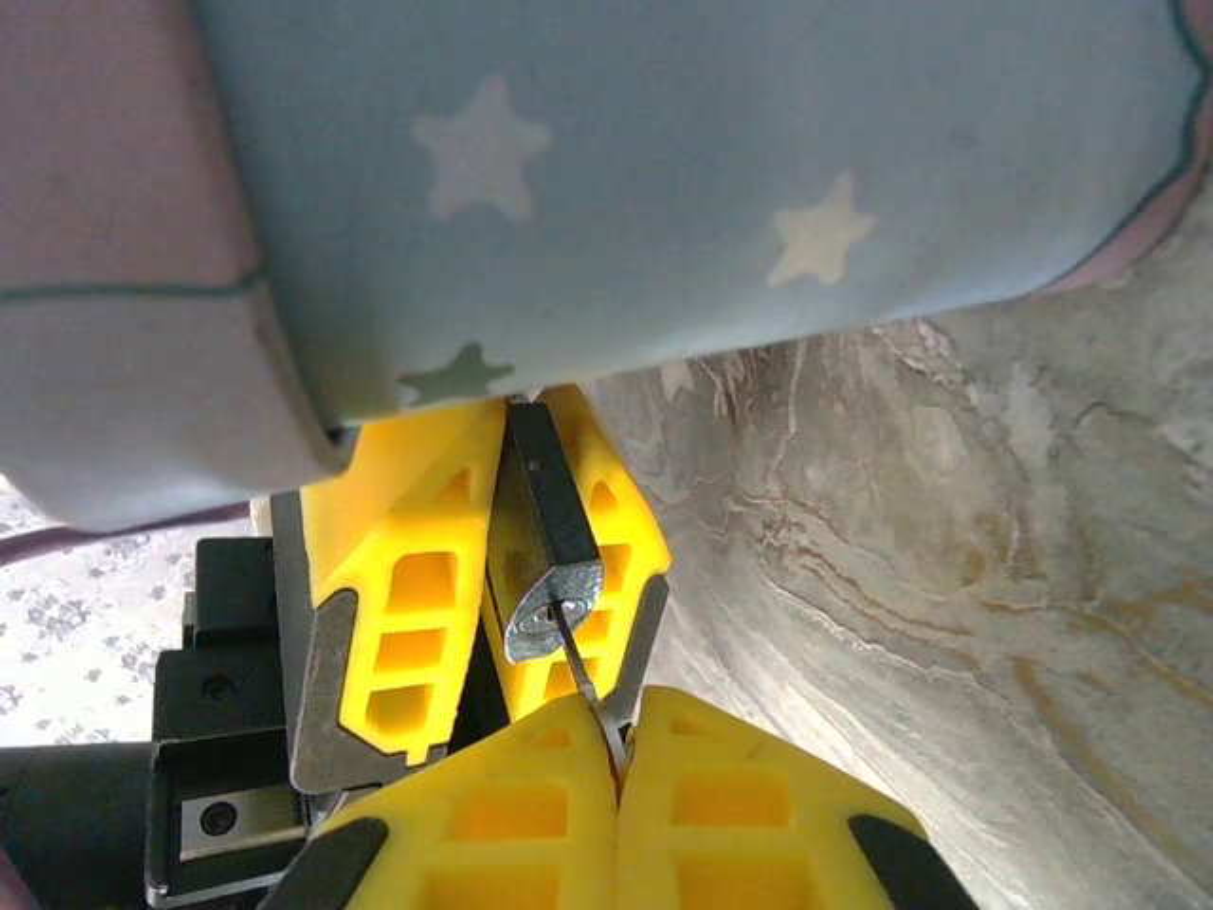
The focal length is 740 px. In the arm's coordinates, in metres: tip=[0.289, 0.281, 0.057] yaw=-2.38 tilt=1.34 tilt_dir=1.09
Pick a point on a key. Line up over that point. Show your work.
Key: at (609, 727)
Spot straight below the gripper: (905, 661)
Offset right in the image ≈ 0.005 m (as if seen from straight overhead; perspective puts the point's pixel left of the landing spot)
Offset up in the image ≈ 0.012 m (as if seen from straight overhead; perspective puts the point's pixel below the landing spot)
Image right, in the arm's axes = (cos(yaw), sin(yaw)) = (cos(-2.38), sin(-2.38)) = (-0.724, -0.690)
Image up, in the arm's axes = (-sin(yaw), cos(yaw)) = (0.690, -0.724)
Move = offset right × image right + offset up × image up = 0.005 × (-0.724, -0.690) + 0.012 × (0.690, -0.724) = (0.005, -0.012) m
Target = tip + move = (0.289, 0.281) + (0.005, -0.012) = (0.294, 0.269) m
Distance to move = √(0.005² + (-0.012)²) = 0.013 m
Lined up before moving (within 0.02 m)? 0.013 < 0.02, so yes
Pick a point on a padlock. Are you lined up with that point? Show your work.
Padlock: at (554, 497)
Spot straight below the gripper: (905, 661)
Offset right in the image ≈ -0.029 m
Offset up in the image ≈ 0.014 m
Image right, in the arm's axes = (cos(yaw), sin(yaw)) = (cos(-2.38), sin(-2.38)) = (-0.724, -0.690)
Image up, in the arm's axes = (-sin(yaw), cos(yaw)) = (0.690, -0.724)
Move = offset right × image right + offset up × image up = -0.029 × (-0.724, -0.690) + 0.014 × (0.690, -0.724) = (0.031, 0.010) m
Target = tip + move = (0.289, 0.281) + (0.031, 0.010) = (0.320, 0.291) m
Distance to move = √(0.031² + 0.010²) = 0.033 m
Lined up (within 0.02 m)? 0.033 ≥ 0.02, so no
